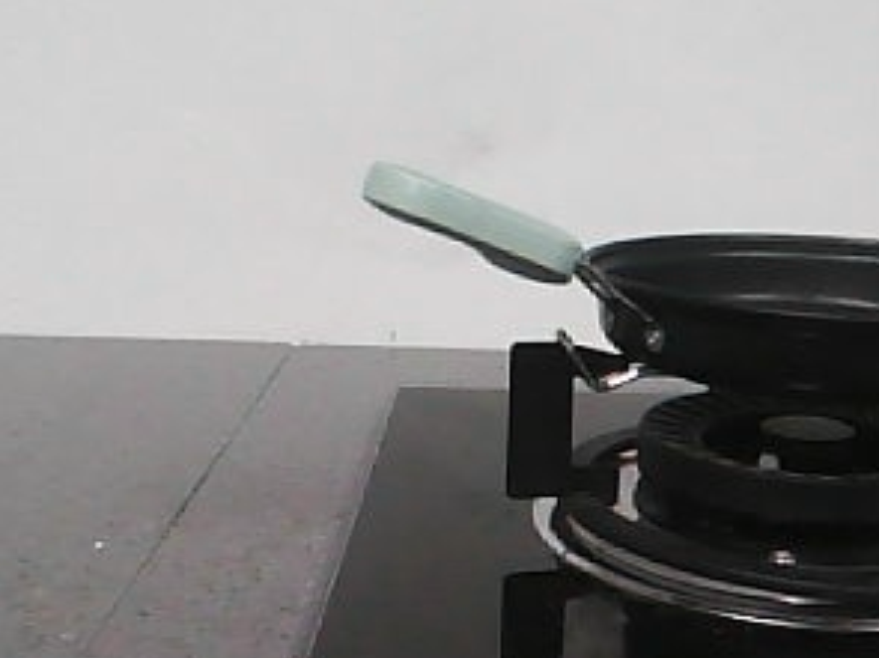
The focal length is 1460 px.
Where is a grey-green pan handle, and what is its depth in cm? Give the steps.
Pixel: (537, 251)
Edge pixels: (369, 179), (577, 268)
Size in the image = sqrt((577 - 369)**2 + (268 - 179)**2) = 226 px
True size ~ 6.1 cm
Distance from the camera = focal length * true size / size in the image = 1460 * 6.1 / 226 = 39.4 cm
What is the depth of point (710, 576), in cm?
41.5
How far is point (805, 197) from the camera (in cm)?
73.1
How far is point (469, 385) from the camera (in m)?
0.677
